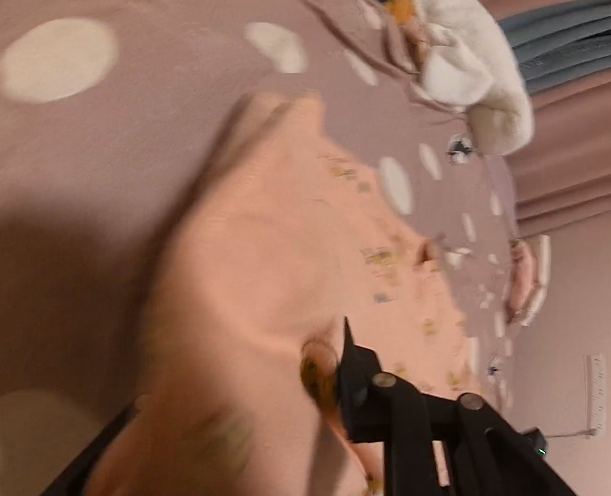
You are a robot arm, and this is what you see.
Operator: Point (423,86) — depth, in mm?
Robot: 439 mm
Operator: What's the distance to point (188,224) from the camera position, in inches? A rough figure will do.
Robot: 3 in
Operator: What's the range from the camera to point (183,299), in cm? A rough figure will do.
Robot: 8 cm
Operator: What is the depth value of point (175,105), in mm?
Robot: 123 mm
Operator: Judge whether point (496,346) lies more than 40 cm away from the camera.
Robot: yes
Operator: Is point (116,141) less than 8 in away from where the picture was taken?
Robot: yes
